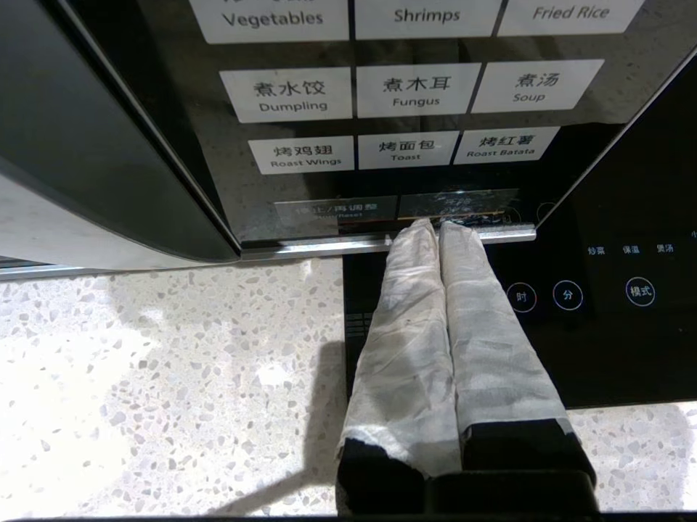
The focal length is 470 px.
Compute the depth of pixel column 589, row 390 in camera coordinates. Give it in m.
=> 0.160 m
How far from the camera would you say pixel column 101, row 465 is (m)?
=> 0.170 m
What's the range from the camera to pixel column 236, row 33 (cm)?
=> 7.4 cm
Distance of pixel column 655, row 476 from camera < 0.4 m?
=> yes
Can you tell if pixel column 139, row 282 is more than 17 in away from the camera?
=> no
